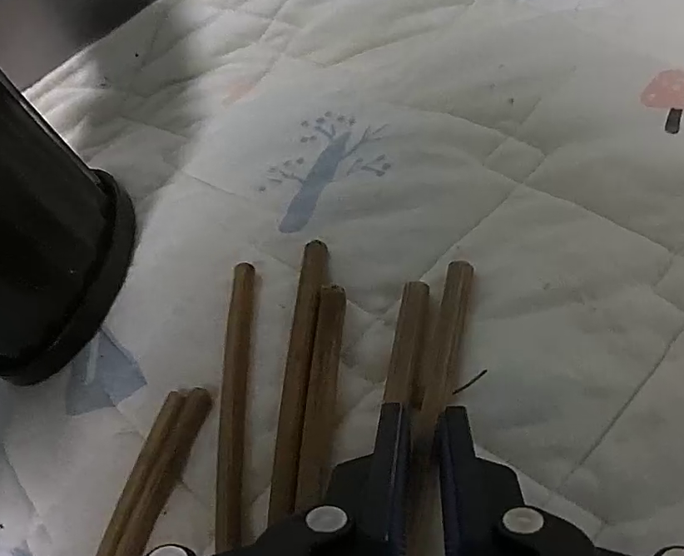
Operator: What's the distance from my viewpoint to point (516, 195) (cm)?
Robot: 16 cm.
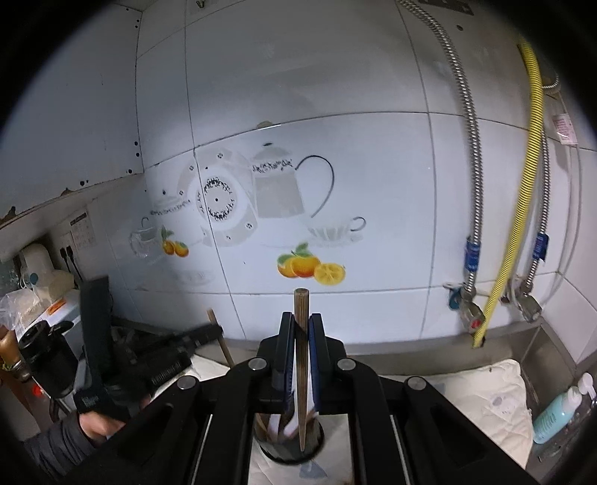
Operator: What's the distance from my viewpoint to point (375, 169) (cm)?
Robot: 26 cm.
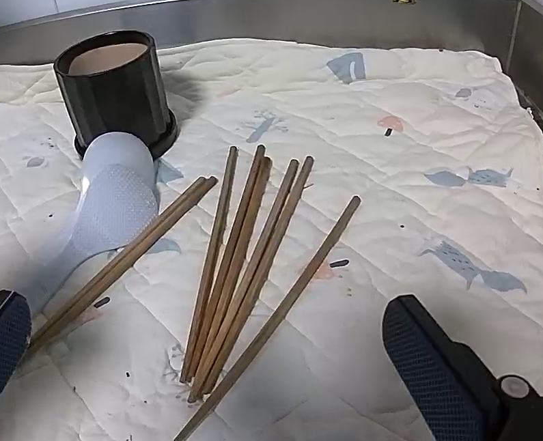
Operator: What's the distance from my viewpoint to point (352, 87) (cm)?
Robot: 47 cm.
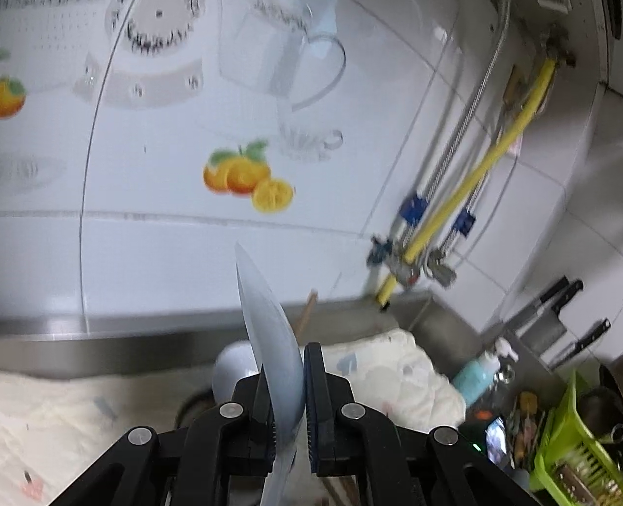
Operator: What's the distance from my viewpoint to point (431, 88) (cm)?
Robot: 33 cm.
